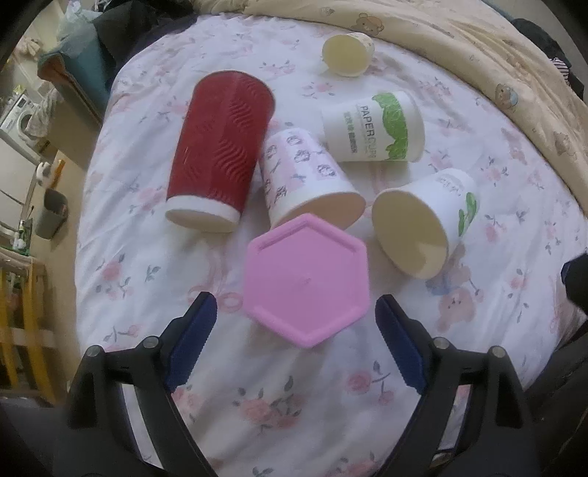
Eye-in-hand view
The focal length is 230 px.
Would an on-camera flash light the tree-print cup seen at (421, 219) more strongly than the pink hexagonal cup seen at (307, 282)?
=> no
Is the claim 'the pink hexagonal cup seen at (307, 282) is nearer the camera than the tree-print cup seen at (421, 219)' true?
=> yes
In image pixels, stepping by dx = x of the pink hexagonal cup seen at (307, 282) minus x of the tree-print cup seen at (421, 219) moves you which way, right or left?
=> left
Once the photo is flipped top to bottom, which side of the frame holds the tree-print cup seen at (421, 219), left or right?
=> right
